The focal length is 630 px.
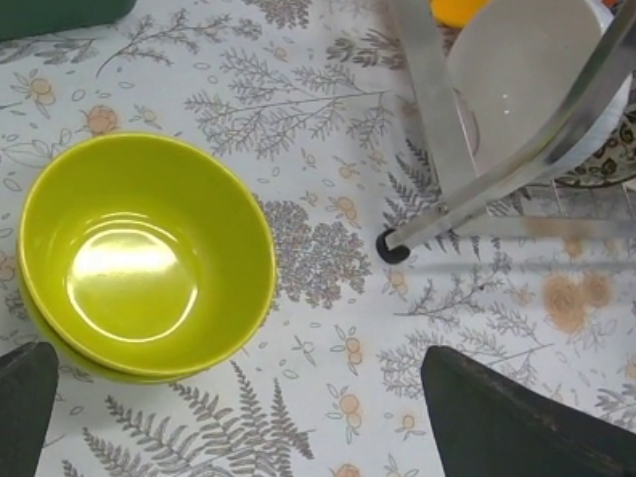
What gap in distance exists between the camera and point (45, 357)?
0.14 metres

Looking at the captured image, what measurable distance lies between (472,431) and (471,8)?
0.40m

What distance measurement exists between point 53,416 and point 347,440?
16.6 centimetres

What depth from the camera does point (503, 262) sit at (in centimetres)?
48.0

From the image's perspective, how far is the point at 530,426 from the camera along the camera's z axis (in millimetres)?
98

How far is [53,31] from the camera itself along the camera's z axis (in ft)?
1.19

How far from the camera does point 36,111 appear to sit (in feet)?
1.12

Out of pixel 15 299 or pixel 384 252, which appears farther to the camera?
pixel 384 252

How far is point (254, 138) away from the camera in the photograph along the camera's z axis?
1.343 feet

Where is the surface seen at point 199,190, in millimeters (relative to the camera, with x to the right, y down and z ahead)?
(-58, -23, 305)

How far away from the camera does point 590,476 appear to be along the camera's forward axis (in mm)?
81

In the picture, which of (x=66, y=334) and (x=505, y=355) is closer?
(x=66, y=334)

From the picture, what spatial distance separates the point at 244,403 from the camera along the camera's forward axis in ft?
1.11

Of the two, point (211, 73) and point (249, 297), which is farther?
point (211, 73)

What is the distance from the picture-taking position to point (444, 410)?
13.7cm

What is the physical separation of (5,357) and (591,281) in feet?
1.60

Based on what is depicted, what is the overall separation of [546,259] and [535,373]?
0.10 metres

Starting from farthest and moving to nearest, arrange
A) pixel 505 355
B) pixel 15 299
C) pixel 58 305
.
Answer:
pixel 505 355, pixel 15 299, pixel 58 305

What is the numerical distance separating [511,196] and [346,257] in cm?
16.4

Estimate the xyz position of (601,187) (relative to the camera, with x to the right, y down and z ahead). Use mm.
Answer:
(185, -33, 440)

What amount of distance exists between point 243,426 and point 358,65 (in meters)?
0.28

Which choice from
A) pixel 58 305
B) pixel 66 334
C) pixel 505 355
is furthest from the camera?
pixel 505 355

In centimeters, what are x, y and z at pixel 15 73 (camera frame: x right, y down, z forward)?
(-17.0, -9.4, 34.4)
